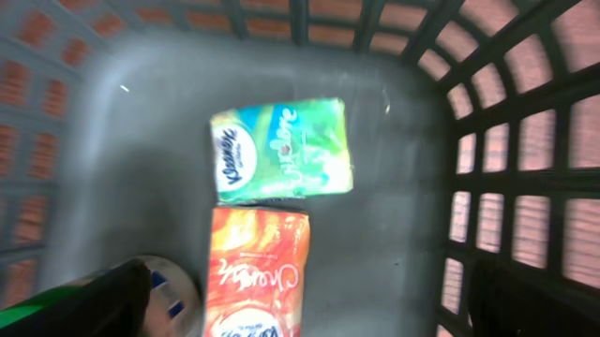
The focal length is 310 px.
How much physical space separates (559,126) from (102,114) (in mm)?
238

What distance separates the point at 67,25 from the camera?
6.47 inches

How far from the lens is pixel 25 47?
155mm

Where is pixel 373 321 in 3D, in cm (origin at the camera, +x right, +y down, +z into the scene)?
(4.4, 9.2, 18.4)

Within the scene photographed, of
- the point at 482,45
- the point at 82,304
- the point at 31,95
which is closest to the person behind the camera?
the point at 82,304

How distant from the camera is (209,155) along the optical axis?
19.4 centimetres

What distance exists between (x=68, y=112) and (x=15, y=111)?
0.091ft

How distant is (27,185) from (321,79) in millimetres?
180

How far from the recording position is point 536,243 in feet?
0.365

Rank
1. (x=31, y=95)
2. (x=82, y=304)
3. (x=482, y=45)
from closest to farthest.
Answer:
1. (x=82, y=304)
2. (x=482, y=45)
3. (x=31, y=95)

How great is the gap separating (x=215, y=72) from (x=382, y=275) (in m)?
0.166

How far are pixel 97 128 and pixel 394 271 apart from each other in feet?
0.682

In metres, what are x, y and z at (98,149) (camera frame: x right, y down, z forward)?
(-0.131, -0.013, 0.196)

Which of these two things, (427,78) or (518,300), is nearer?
(518,300)

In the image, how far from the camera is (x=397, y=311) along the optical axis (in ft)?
0.600

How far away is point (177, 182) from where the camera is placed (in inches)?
7.65

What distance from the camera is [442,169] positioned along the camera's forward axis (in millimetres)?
181

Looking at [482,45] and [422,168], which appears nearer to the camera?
[482,45]

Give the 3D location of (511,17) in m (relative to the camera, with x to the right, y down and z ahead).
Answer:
(0.080, -0.058, 0.115)

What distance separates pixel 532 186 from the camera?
0.383ft

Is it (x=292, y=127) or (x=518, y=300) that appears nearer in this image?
(x=518, y=300)

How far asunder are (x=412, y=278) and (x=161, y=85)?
200mm

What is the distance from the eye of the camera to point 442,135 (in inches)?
7.15
